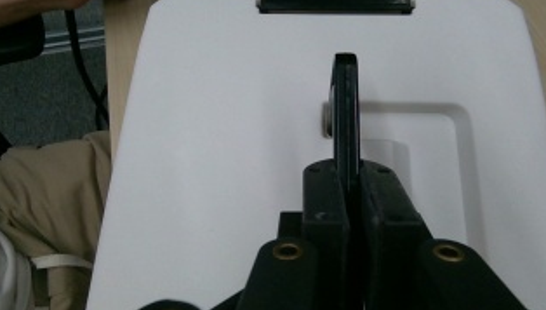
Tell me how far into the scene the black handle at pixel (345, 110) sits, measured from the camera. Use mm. 107 mm
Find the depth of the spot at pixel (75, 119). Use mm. 1195 mm
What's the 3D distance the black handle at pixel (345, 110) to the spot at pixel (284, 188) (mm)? 58 mm
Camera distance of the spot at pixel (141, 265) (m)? 0.146 m
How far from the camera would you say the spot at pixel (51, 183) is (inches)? 18.2 in
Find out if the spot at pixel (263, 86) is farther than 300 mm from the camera no
